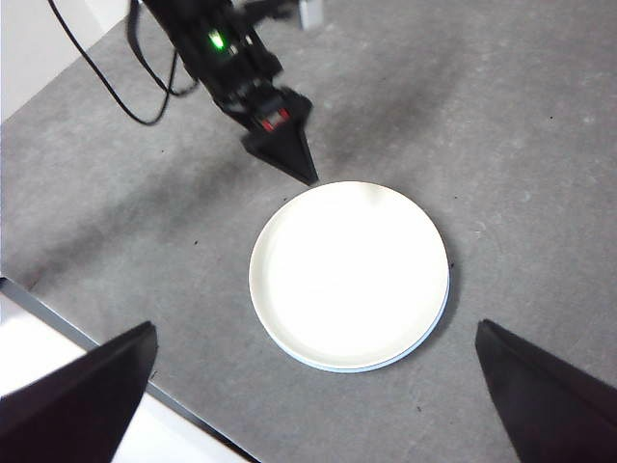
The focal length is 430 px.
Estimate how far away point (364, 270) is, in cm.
46.3
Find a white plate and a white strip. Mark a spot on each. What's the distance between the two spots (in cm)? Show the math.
White plate: at (347, 271), depth ≈ 46.6 cm
White strip: at (29, 353), depth ≈ 49.0 cm
Offset across the image ≈ 36.8 cm
Depth offset = 49.0 − 46.6 = 2.4 cm
Distance = √(offset across the image² + depth offset²) = √(36.8² + 2.4²) = 36.9 cm
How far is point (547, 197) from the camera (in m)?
0.477
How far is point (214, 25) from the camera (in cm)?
32.1
